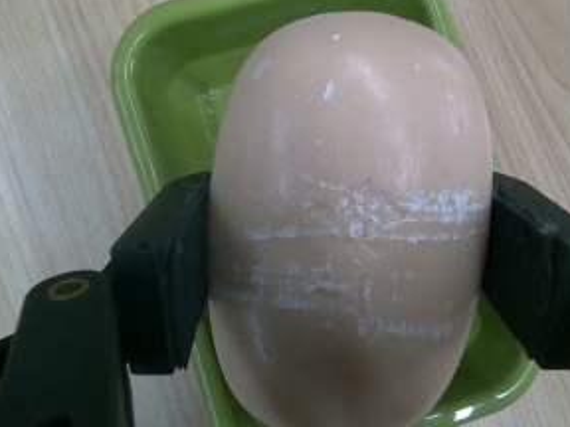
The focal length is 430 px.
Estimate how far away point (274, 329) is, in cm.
8.2
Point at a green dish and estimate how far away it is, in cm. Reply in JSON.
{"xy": [187, 46], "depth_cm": 12.4}
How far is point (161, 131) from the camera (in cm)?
11.7
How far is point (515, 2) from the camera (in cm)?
15.5
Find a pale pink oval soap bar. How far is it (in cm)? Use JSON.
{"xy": [351, 180], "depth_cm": 7.6}
